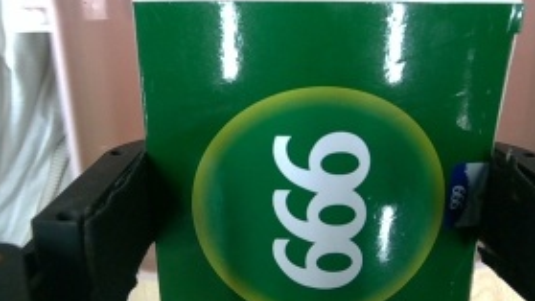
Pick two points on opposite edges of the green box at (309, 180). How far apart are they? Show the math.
Actual size ≈ 6.5 cm
Endpoints: (156, 180), (470, 180)
Apparent size = 470 - 156 = 314 px
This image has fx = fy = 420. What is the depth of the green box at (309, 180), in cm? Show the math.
Depth = focal length * actual size / apparent size = 420 * 6.5 / 314 = 8.7 cm
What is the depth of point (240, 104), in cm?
8.2
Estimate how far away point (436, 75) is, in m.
0.079
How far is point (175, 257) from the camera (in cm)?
9.2
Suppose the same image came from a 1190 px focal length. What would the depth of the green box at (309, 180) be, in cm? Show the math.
Depth = focal length * actual size / apparent size = 1190 * 6.5 / 314 = 24.6 cm
